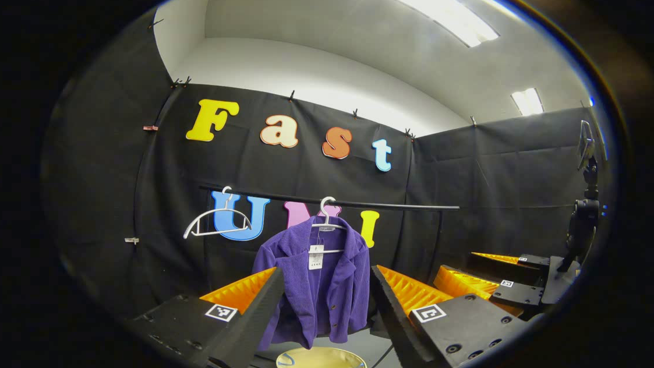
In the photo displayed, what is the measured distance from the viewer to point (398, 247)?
125.8 centimetres

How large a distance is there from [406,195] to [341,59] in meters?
1.88

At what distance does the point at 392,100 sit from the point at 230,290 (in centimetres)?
222.3

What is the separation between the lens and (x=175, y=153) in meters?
0.81

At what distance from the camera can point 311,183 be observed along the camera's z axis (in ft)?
3.56

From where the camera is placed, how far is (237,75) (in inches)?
49.97

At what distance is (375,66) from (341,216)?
2158 millimetres

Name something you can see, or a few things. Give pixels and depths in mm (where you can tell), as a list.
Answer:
- black rail [336,202]: 549 mm
- purple jacket [314,286]
- paper tag [316,256]: 533 mm
- bare white hanger [216,223]

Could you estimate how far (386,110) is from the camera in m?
1.76

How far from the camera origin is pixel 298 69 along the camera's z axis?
59.63 inches

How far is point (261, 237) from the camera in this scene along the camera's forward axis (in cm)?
91.9

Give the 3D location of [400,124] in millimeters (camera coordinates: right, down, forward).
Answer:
(707, -645, 1615)

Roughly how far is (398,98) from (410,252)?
6.108 ft

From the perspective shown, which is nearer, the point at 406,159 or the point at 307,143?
the point at 307,143

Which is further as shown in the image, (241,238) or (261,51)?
(261,51)

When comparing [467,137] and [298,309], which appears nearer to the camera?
[298,309]

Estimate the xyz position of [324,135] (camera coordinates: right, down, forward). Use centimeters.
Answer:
(-1.9, -35.7, 116.8)

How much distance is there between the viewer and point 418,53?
1477 millimetres
